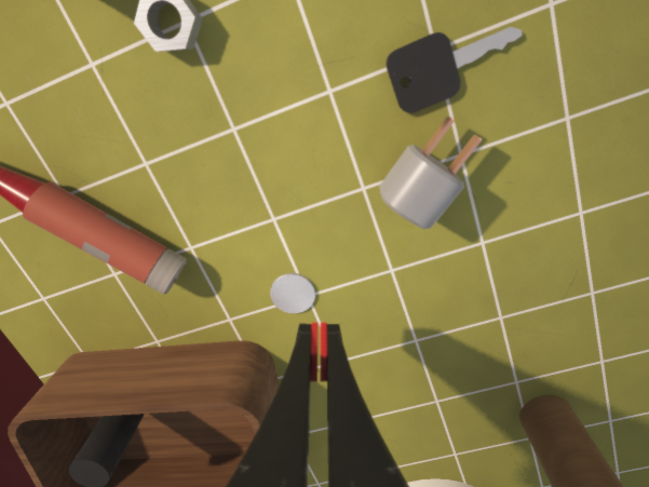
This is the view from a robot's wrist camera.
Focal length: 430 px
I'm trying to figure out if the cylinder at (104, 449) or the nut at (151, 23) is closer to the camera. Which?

nut

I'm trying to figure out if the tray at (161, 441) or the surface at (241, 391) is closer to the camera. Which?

surface at (241, 391)

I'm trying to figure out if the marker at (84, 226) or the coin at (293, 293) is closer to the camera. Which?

marker

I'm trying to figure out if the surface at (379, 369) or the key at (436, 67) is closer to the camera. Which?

key at (436, 67)

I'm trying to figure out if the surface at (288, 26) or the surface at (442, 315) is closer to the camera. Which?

surface at (288, 26)

